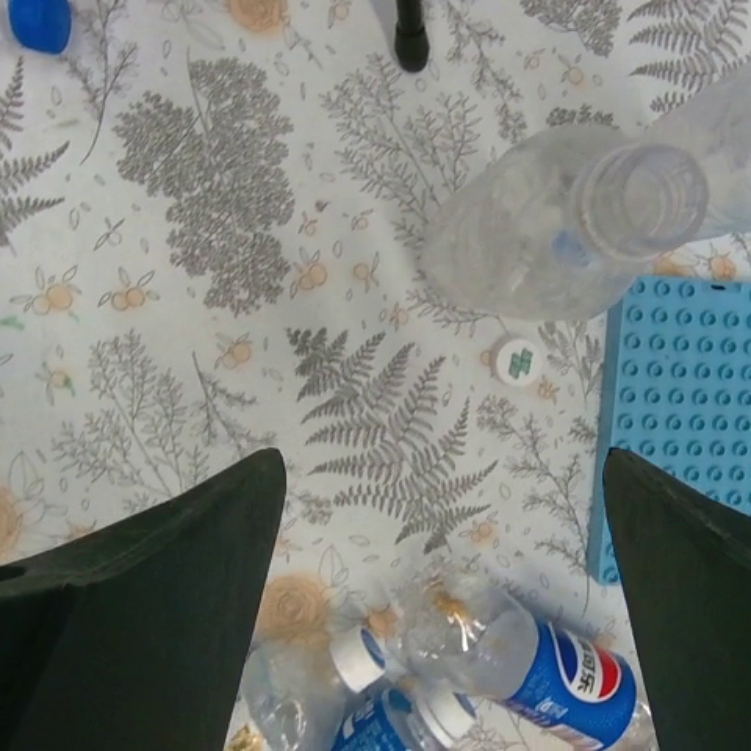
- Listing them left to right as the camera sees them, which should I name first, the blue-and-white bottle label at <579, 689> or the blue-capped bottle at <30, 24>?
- the blue-capped bottle
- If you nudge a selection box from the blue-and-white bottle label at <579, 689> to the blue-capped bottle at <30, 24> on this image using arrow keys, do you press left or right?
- left
